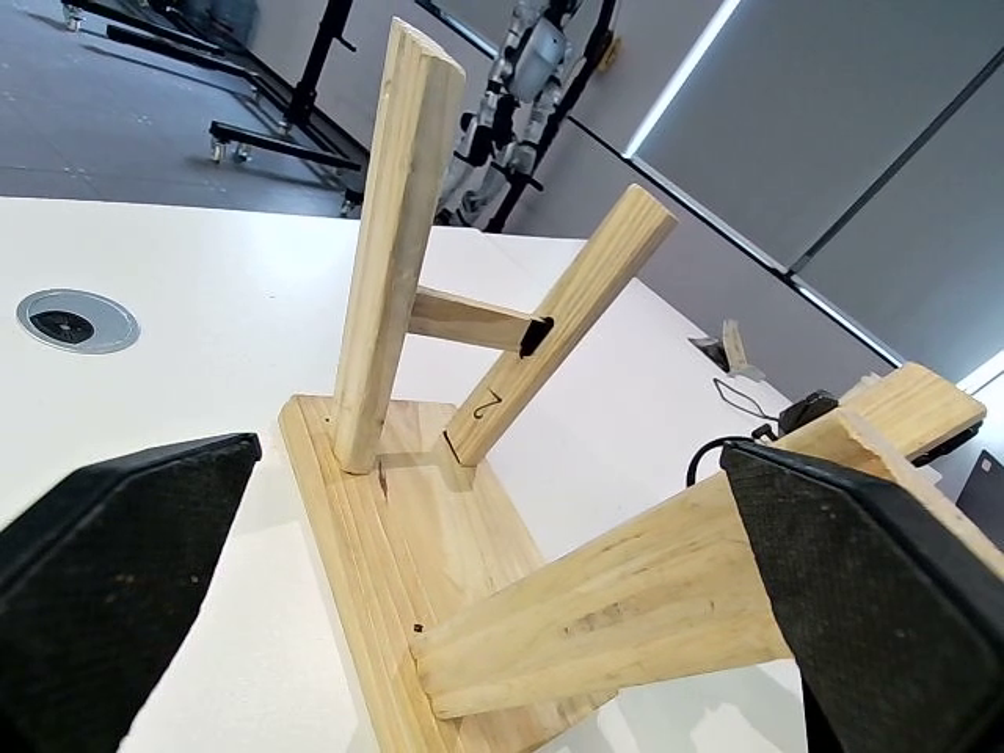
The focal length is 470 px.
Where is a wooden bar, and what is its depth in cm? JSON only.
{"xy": [424, 82], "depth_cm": 16.4}
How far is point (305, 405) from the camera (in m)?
0.308
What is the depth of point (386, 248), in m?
0.204
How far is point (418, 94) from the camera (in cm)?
16.7
